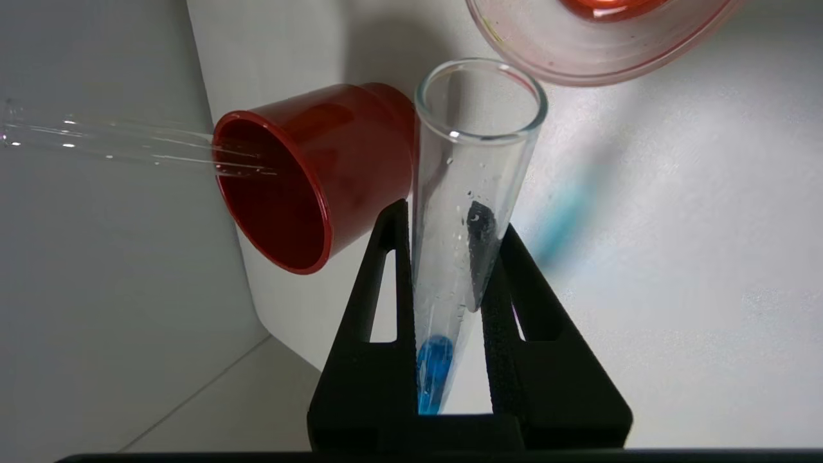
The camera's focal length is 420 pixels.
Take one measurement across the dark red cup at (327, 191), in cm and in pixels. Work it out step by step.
Actual size ≈ 7.6 cm
Edges: (302, 94), (342, 249)
Apparent size = √((342 − 302)² + (249 − 94)²) = 160 px
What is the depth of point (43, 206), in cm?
29.5
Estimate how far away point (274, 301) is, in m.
0.469
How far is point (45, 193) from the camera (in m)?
0.293
